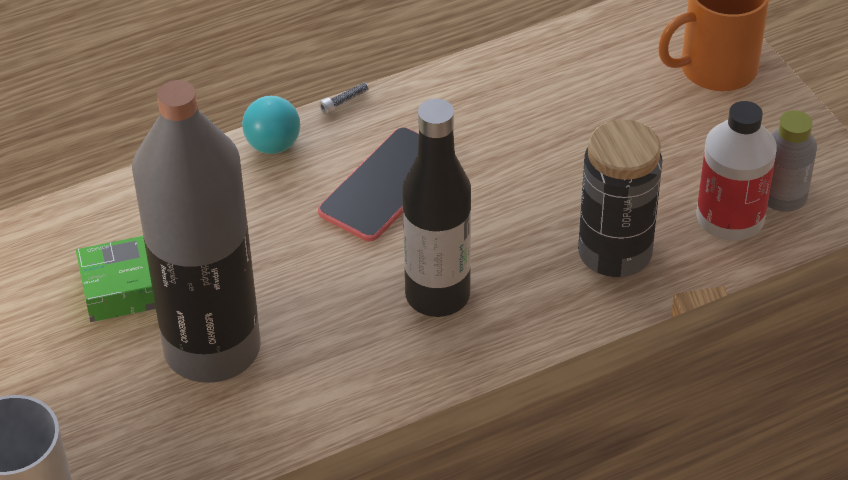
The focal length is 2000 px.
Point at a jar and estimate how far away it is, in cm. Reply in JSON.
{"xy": [619, 198], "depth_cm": 176.4}
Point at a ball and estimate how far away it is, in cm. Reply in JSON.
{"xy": [271, 124], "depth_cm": 192.1}
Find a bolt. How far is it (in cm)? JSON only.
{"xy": [342, 98], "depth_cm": 199.9}
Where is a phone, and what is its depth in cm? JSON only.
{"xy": [373, 188], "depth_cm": 191.8}
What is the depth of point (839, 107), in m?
3.23
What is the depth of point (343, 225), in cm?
188.7
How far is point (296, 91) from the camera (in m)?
3.27
